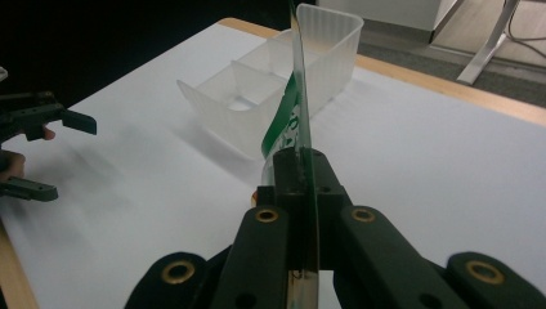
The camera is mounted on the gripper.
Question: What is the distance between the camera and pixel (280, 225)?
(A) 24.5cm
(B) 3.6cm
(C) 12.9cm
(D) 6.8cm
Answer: D

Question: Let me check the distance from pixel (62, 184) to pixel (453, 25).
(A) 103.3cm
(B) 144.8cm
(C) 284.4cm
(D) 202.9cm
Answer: D

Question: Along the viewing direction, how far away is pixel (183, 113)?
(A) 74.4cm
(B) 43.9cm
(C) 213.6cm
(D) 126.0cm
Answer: B

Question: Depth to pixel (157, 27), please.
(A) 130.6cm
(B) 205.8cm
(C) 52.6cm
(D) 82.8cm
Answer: A

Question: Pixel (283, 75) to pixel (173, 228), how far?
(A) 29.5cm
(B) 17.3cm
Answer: A

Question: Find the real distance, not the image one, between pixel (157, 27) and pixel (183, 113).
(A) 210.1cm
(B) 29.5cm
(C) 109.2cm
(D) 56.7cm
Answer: C

